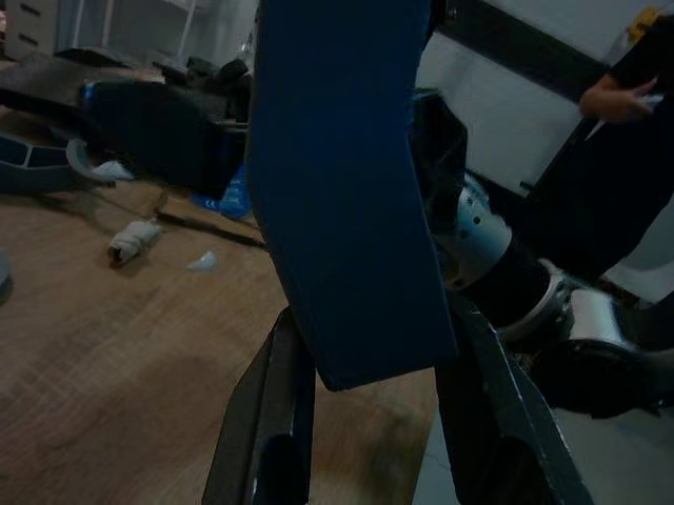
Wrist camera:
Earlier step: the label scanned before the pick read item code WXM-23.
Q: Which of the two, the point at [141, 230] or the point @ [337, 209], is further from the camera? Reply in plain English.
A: My answer is the point at [141, 230].
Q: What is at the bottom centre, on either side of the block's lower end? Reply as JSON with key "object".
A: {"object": "gripper fingers"}
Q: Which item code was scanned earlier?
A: The item code scanned earlier was WXM-23.
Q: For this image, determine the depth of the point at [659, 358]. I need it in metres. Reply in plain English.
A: Roughly 0.266 metres from the viewpoint.
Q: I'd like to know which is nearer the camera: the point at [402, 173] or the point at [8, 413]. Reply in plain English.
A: Going with the point at [402, 173].
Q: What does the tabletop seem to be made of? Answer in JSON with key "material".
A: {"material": "wood"}
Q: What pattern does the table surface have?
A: Wood grain
